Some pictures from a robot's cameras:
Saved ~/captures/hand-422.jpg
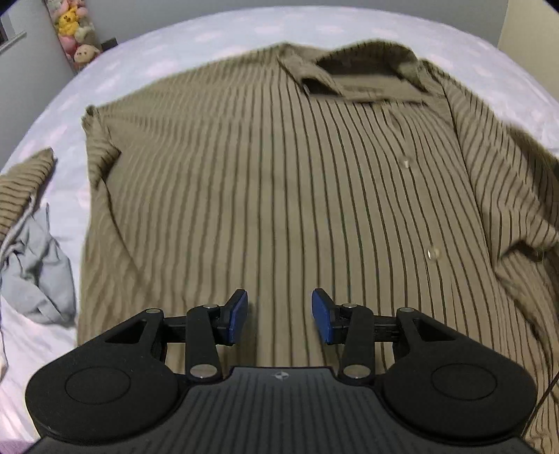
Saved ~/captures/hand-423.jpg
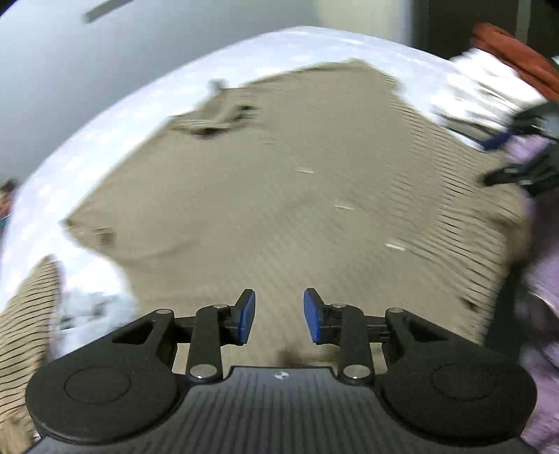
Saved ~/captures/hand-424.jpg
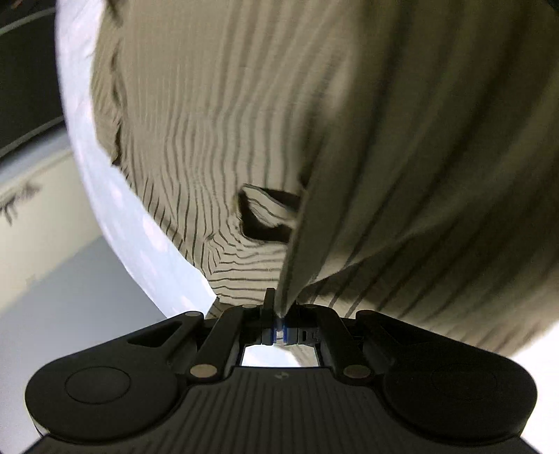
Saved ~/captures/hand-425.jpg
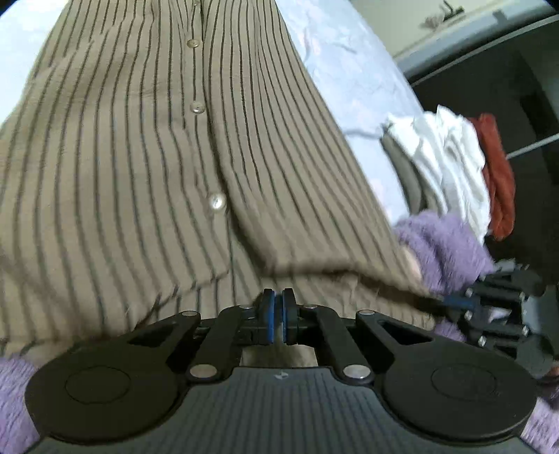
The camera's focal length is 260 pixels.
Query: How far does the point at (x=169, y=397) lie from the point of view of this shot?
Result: 4.5 centimeters
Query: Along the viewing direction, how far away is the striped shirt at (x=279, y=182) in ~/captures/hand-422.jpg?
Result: 21.3 centimeters
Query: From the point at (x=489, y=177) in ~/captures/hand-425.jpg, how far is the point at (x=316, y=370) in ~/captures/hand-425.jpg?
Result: 64.7 centimeters
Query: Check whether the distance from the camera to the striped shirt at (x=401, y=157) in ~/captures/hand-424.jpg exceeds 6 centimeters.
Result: yes
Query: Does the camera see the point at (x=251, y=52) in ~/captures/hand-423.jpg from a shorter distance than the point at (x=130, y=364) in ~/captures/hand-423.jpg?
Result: no
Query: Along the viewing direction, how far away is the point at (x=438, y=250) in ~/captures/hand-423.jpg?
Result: 27.4 centimeters
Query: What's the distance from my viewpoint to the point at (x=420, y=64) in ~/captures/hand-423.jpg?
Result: 54.0 centimeters
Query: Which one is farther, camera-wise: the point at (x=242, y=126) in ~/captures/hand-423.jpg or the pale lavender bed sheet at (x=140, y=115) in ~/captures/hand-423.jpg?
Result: the pale lavender bed sheet at (x=140, y=115) in ~/captures/hand-423.jpg
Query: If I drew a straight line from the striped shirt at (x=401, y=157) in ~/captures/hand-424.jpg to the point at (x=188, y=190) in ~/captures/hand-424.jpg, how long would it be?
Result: 16.7 centimeters
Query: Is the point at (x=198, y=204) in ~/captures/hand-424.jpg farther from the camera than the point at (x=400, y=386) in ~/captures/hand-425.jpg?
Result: yes
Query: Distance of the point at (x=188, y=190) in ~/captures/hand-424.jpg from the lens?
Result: 19.9 centimeters
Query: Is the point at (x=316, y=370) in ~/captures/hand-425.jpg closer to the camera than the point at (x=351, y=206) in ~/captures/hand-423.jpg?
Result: yes
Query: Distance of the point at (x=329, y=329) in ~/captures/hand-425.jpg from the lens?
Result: 8.5 centimeters
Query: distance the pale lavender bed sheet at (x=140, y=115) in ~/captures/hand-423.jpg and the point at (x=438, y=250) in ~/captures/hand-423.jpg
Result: 82.2 centimeters
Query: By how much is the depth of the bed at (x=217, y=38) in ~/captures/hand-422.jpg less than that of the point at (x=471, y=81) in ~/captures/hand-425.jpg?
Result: 64.7 centimeters
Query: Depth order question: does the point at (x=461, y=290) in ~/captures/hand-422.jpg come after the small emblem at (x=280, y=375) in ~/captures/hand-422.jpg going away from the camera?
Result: yes
